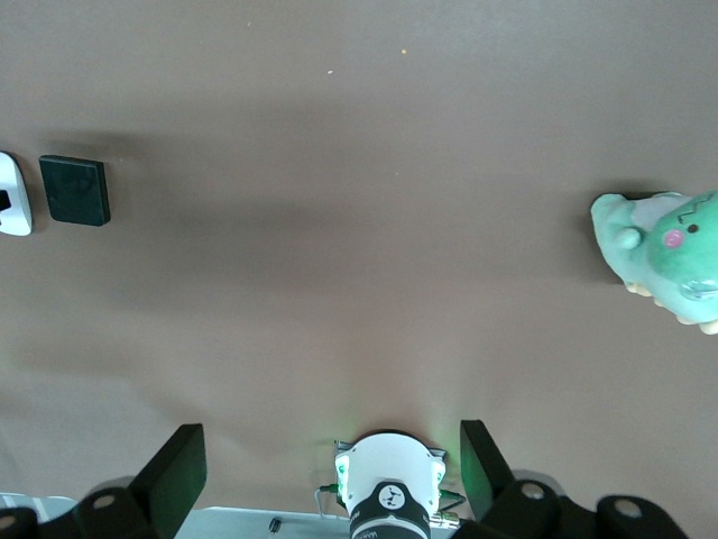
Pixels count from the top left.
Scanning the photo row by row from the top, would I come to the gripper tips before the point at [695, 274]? no
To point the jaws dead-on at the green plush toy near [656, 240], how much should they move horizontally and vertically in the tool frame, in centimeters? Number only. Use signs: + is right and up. 29.8, 5.9
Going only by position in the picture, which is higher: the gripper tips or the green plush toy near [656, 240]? the green plush toy near [656, 240]
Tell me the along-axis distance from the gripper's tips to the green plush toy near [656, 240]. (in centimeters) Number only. 25.7
